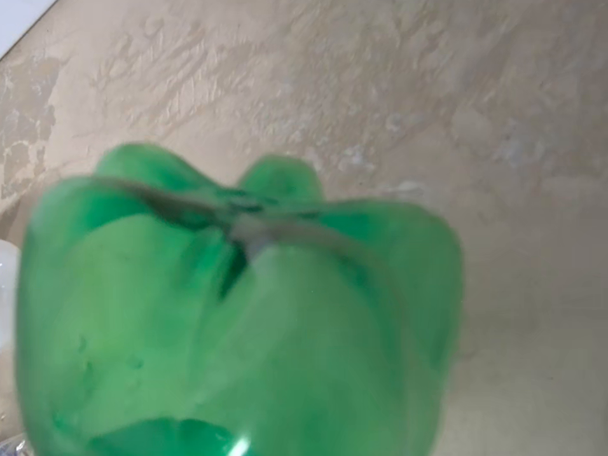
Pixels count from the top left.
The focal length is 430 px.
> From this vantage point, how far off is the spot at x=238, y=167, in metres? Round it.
0.19 metres
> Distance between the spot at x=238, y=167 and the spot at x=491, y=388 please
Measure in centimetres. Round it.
12 centimetres
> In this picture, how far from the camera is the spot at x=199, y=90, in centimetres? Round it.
20 centimetres
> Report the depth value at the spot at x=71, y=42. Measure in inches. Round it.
9 inches
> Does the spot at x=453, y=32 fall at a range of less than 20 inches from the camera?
yes
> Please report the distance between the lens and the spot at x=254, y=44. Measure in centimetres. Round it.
19 centimetres
